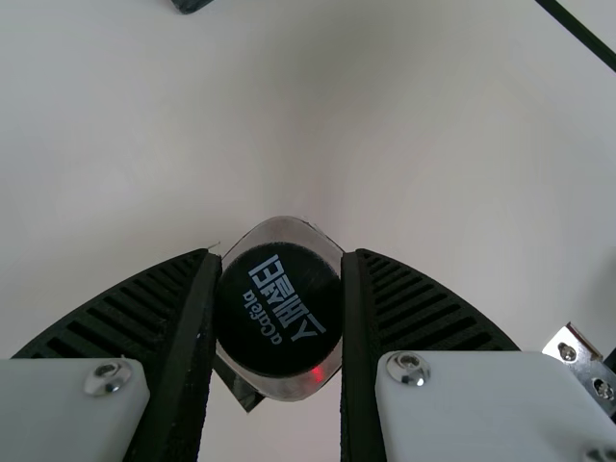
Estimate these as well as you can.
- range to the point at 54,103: 0.314 m
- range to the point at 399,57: 0.346 m
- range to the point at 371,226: 0.311 m
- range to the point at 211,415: 0.274 m
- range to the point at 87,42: 0.328 m
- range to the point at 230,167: 0.313 m
